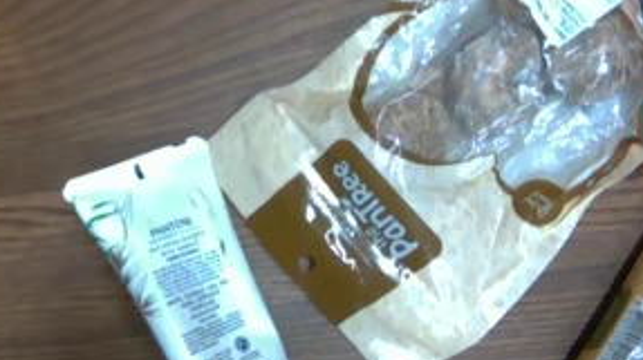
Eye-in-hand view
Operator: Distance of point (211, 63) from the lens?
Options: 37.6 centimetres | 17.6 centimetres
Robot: 37.6 centimetres
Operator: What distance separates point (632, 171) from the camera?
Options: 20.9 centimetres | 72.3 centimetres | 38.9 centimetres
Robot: 38.9 centimetres
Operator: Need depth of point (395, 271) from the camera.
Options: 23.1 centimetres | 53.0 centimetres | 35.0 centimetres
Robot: 35.0 centimetres
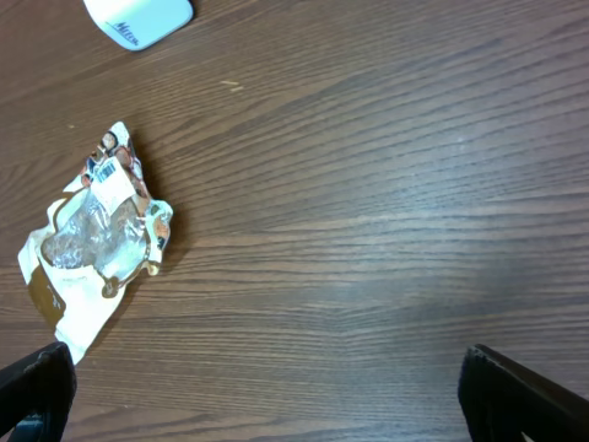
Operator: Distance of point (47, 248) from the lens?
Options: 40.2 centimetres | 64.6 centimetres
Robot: 40.2 centimetres
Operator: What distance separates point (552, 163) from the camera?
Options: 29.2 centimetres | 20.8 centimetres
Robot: 29.2 centimetres
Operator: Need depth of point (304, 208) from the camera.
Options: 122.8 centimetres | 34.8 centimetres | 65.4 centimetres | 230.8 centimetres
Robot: 34.8 centimetres
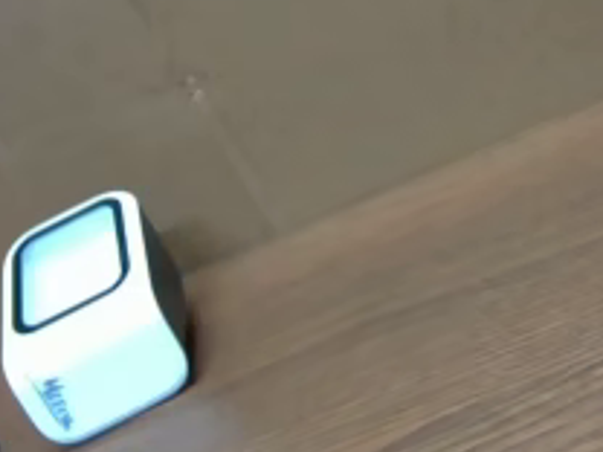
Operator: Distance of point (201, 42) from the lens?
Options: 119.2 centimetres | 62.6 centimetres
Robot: 62.6 centimetres
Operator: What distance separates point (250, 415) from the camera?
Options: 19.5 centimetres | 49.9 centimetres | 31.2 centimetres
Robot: 49.9 centimetres
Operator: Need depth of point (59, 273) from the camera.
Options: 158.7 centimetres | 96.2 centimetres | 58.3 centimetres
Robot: 58.3 centimetres
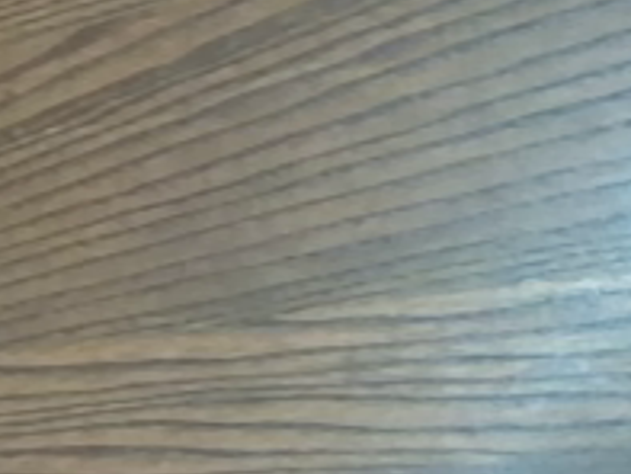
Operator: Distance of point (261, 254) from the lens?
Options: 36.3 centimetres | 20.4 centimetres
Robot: 36.3 centimetres
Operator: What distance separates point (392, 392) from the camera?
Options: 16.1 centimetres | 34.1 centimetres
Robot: 34.1 centimetres
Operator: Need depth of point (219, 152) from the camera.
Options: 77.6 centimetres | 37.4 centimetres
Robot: 37.4 centimetres
